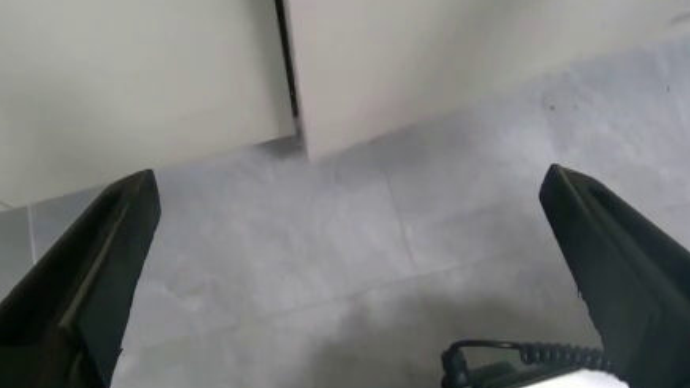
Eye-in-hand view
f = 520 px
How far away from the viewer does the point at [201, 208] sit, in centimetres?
It's about 77.9 cm away.

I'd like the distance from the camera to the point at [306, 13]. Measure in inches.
Approximately 18.8 in.

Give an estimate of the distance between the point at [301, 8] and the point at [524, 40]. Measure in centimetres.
33.1 cm

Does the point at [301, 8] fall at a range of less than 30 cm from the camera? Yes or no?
no

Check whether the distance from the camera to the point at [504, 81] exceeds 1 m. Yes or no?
no

